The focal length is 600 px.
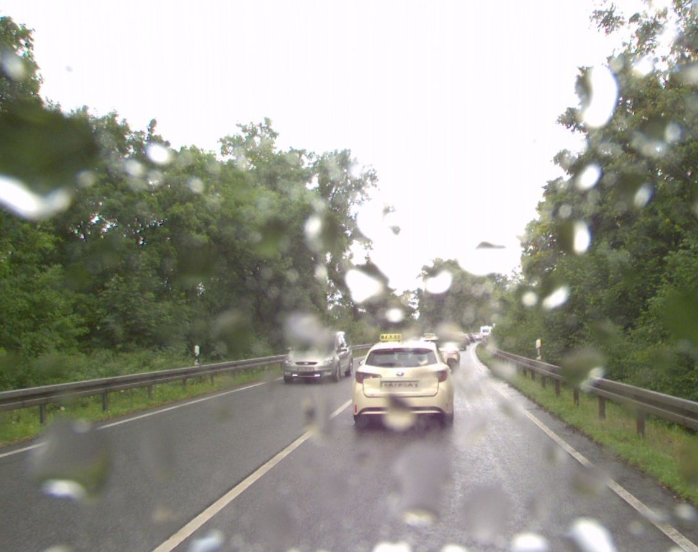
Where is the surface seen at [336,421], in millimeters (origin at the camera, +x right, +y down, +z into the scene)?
(-175, 2600, 10785)

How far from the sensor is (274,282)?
3579 cm

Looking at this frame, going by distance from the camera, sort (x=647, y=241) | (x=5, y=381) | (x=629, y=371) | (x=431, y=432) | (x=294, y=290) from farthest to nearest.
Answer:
(x=294, y=290)
(x=647, y=241)
(x=5, y=381)
(x=629, y=371)
(x=431, y=432)

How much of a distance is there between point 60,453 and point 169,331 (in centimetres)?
1355

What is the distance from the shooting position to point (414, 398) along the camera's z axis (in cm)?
935

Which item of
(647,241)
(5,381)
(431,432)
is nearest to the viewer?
(431,432)

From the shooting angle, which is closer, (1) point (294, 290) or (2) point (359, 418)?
(2) point (359, 418)

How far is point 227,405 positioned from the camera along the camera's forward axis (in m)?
13.7

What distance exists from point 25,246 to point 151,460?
700 inches

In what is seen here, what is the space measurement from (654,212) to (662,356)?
29.8ft

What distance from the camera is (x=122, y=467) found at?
290 inches

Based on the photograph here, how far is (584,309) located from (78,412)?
1336cm

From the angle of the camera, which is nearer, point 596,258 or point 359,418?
point 359,418

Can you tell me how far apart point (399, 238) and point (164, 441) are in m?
65.8

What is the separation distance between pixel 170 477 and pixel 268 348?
1018 inches

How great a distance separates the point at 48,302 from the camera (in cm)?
1878

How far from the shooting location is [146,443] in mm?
9120

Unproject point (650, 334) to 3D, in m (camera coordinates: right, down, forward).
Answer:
(6.68, 1.27, 12.52)

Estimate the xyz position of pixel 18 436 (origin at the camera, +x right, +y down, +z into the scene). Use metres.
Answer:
(-5.12, 2.52, 9.94)

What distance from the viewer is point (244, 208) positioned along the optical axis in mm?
26855

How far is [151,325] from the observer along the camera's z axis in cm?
2130

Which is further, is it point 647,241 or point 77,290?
point 77,290

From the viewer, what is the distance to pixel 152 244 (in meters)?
23.0
